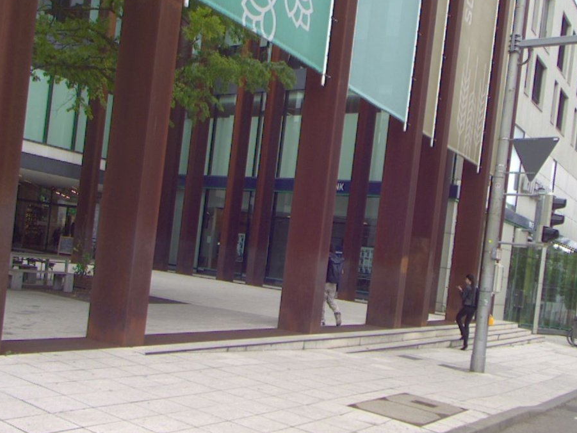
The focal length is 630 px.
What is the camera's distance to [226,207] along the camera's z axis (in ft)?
87.9

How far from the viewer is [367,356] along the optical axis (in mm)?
11027

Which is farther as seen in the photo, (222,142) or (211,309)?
(222,142)

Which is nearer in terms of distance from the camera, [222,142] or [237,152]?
[237,152]

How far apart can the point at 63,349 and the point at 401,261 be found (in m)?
8.98

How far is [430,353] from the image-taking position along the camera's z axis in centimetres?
1289

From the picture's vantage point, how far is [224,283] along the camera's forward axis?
82.1 feet

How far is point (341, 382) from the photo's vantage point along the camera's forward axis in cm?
783

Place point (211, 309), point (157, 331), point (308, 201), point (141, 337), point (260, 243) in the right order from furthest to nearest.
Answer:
point (260, 243), point (211, 309), point (308, 201), point (157, 331), point (141, 337)

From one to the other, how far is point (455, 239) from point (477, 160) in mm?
2385

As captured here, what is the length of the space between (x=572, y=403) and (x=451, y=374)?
1891 millimetres

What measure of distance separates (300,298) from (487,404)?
4.62 meters

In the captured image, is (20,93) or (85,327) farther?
(85,327)

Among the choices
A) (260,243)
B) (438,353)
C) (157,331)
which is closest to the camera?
(157,331)

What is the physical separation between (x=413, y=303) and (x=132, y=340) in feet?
31.1

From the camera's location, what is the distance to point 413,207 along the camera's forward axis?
14.8 m

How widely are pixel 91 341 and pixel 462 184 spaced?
13.9 meters

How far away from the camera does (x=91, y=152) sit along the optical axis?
25.9 m

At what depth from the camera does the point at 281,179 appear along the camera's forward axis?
2750 cm

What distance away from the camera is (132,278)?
804 centimetres

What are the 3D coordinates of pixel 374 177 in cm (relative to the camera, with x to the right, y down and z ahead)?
(346, -149, 2538)

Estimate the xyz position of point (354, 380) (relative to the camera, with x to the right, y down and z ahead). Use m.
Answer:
(0.87, 2.07, 8.12)

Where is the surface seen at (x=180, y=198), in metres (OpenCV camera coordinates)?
(-5.32, -0.83, 31.35)
